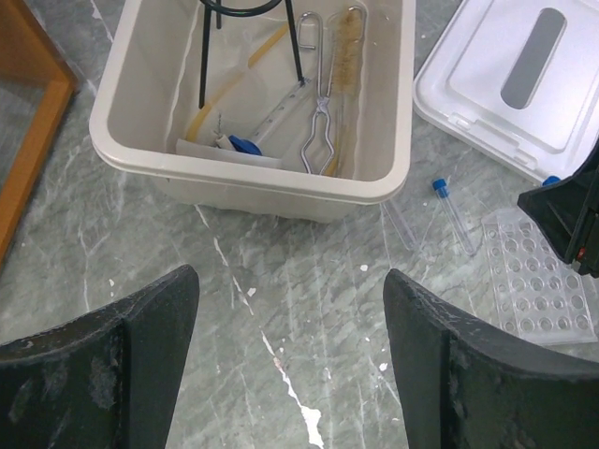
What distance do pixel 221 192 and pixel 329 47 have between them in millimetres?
226

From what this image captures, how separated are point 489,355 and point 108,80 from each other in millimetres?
284

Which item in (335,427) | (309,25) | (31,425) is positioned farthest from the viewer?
(309,25)

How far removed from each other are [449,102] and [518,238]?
0.547ft

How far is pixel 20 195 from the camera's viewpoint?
1.203 ft

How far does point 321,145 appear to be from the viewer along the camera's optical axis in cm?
41.5

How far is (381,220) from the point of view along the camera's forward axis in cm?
41.6

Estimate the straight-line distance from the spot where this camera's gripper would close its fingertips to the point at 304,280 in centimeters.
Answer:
24.5

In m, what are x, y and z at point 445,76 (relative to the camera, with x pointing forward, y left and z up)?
(0.456, -0.167, 0.169)

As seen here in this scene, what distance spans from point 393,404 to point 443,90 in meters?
0.335

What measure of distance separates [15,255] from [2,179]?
0.077m

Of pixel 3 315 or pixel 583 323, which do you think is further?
pixel 583 323

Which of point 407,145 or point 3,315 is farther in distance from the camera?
point 3,315

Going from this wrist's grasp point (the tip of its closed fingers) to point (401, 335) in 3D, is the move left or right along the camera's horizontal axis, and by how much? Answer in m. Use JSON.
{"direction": "right", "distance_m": 0.034}

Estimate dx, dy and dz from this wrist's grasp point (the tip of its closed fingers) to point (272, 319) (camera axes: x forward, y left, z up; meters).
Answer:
(0.229, 0.021, -0.070)

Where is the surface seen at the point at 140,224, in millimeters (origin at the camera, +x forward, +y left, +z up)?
(392, 153, 0)

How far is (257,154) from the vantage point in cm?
36.9

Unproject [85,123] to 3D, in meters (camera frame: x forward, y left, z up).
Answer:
(0.416, 0.219, 0.103)

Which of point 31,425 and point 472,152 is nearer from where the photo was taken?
point 31,425

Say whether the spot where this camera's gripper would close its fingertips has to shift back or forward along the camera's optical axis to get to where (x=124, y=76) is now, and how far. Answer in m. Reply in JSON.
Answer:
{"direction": "forward", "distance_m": 0.132}

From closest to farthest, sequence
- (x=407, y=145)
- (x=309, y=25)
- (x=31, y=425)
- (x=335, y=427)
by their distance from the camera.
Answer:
(x=31, y=425)
(x=407, y=145)
(x=335, y=427)
(x=309, y=25)

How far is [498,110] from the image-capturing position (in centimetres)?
44.9

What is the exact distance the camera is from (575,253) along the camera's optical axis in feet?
0.918

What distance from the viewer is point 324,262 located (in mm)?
398

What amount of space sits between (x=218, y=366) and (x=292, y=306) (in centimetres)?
8.5

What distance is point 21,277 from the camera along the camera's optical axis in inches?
14.49

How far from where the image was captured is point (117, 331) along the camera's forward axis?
8.8cm
